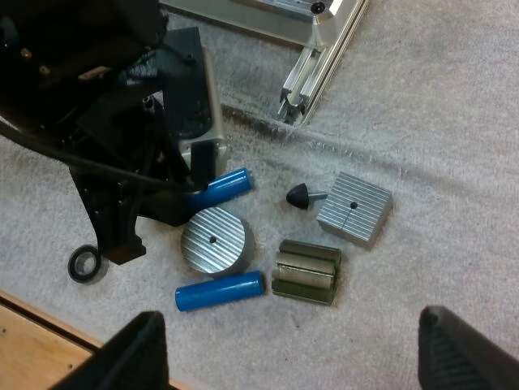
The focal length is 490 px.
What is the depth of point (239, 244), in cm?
35.0
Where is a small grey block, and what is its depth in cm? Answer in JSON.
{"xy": [353, 211], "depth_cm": 33.9}
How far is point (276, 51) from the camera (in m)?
0.42
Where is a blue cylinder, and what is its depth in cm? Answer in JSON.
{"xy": [235, 288], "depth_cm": 35.4}
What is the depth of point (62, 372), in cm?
37.6
